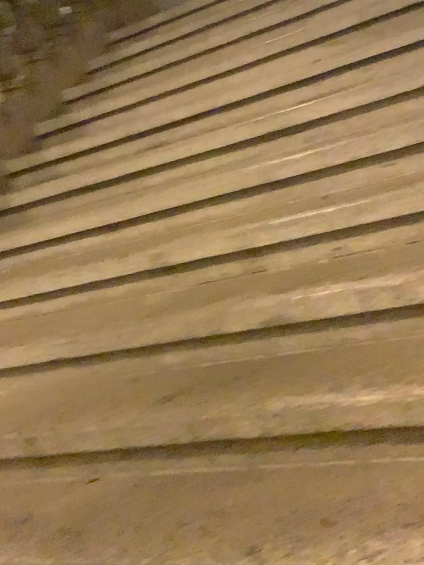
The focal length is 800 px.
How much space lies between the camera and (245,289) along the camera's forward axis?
7.58 ft

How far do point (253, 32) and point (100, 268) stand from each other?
171 cm

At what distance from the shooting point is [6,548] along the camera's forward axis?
6.43 feet

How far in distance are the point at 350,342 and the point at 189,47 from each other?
2.62 m

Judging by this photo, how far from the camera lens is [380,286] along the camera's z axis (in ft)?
6.56

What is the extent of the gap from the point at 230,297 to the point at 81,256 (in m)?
0.86

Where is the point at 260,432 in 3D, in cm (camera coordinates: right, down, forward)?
(11, 35, 188)

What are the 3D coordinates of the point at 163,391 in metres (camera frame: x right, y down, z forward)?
(-0.13, 0.29, 2.15)

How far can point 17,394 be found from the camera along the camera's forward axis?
245 centimetres

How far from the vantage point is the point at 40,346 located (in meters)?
2.64

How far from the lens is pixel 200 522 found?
67.9 inches

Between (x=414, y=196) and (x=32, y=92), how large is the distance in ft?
8.74

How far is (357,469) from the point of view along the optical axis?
169cm

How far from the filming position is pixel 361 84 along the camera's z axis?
2.88 meters

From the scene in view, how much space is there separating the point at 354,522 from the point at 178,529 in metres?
0.40

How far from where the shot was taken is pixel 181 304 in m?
2.44

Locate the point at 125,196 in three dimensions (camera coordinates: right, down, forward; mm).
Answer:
(-343, -342, 3170)
